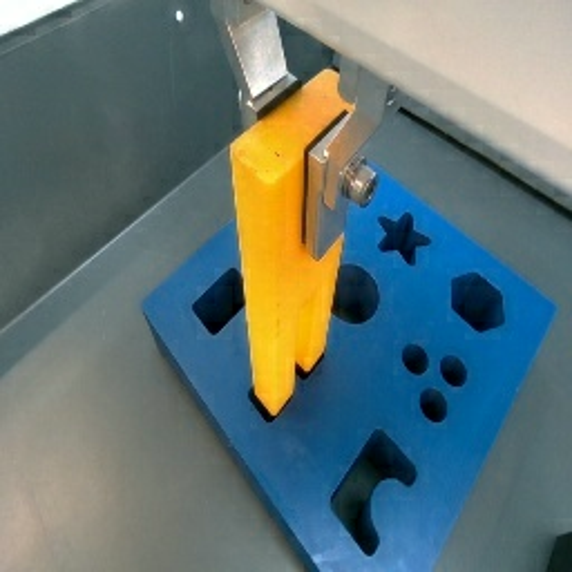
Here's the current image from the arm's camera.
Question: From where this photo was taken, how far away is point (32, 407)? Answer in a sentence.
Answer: The estimated depth of point (32, 407) from the camera is 27.8 cm.

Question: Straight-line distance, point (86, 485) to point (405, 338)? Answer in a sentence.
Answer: Point (86, 485) and point (405, 338) are 24.6 cm apart.

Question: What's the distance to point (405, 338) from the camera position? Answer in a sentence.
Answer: Measured from the camera, point (405, 338) is 25.2 cm away.

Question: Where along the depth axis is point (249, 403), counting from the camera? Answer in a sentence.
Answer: Point (249, 403) has a depth from the camera of 23.1 cm.

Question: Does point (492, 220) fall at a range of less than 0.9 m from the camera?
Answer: yes

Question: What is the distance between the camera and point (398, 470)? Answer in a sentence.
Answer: Point (398, 470) lies at roughly 22.9 cm from the camera.

